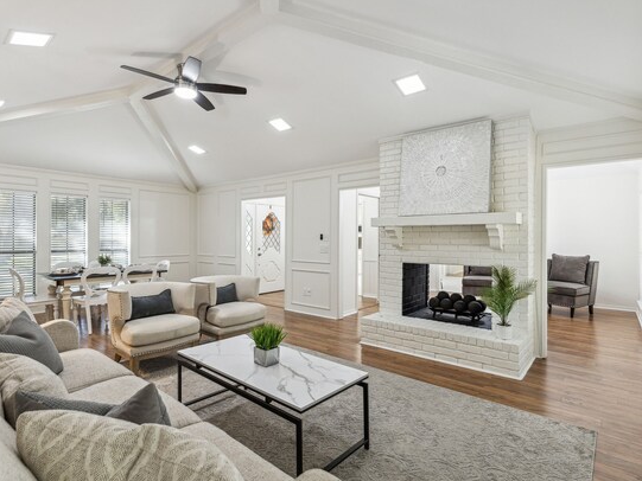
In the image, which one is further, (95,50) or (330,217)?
(330,217)

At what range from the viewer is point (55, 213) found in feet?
19.9

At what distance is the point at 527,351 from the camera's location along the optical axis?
3698 millimetres

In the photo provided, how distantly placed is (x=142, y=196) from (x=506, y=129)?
652 cm

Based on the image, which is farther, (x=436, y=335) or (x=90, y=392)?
(x=436, y=335)

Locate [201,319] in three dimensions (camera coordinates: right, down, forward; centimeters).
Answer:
(-137, 90, 402)

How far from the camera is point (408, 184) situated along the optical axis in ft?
14.0

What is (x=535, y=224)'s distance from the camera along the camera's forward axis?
13.0ft

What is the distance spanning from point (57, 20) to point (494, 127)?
3.97 meters

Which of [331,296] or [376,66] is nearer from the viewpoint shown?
[376,66]

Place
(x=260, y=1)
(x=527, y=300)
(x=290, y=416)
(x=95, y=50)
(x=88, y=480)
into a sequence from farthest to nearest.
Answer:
(x=527, y=300), (x=95, y=50), (x=260, y=1), (x=290, y=416), (x=88, y=480)

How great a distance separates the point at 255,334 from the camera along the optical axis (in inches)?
95.4

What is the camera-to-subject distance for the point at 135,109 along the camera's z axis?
4761 mm

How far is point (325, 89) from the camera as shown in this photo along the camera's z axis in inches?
152

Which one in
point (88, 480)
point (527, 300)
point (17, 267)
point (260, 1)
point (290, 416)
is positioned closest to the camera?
point (88, 480)

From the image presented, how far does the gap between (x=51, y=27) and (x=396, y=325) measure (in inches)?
162

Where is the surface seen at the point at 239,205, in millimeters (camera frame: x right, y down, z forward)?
(-1658, -706, 7140)

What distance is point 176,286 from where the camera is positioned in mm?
3859

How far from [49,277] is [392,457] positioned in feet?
15.7

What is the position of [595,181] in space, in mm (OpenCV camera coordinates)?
(4851, -1044, 6659)

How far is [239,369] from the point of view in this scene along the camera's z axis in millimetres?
2357

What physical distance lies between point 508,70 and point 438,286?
5.06m

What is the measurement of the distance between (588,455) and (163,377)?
322 centimetres
